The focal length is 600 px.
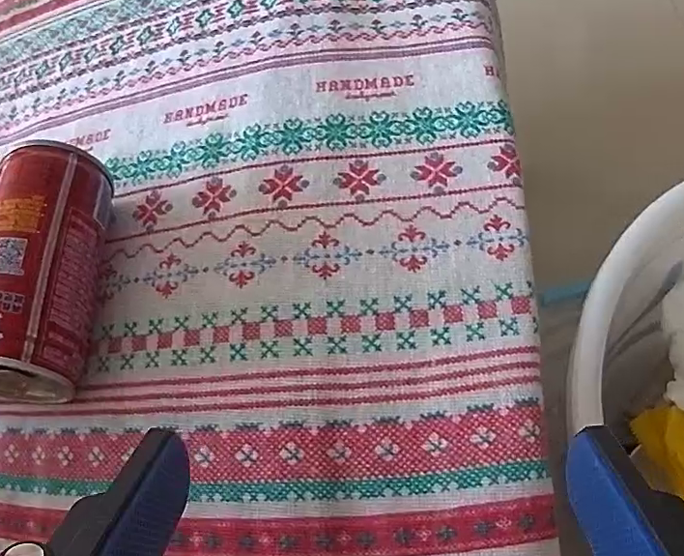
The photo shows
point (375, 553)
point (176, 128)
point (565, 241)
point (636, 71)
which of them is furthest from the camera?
point (636, 71)

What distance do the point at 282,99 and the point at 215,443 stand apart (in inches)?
5.54

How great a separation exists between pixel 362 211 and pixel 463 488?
0.333 ft

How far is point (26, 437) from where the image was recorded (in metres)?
0.20

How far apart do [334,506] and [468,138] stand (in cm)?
14.1

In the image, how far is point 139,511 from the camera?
0.294 feet

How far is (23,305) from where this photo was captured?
0.17m

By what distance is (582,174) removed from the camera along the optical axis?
555mm

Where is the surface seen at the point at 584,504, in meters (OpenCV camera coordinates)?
(0.046, 0.043, 0.101)

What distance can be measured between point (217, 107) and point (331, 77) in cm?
5.1

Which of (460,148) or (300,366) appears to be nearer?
(300,366)

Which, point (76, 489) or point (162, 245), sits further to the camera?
point (162, 245)

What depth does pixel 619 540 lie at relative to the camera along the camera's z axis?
0.273ft

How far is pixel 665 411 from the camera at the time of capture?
24.4 centimetres

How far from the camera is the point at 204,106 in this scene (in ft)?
0.82

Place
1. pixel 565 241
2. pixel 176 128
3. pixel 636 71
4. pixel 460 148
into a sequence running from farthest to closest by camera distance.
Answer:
pixel 636 71, pixel 565 241, pixel 176 128, pixel 460 148

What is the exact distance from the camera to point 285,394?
186mm

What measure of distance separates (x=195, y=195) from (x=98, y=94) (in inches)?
4.01

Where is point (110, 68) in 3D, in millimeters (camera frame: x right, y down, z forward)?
(-122, -109, 282)

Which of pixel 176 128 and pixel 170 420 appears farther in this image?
pixel 176 128

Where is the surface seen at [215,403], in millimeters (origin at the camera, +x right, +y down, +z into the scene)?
(-41, 41, 188)

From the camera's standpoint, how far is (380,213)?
0.21 meters

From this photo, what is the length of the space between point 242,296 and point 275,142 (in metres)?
0.07
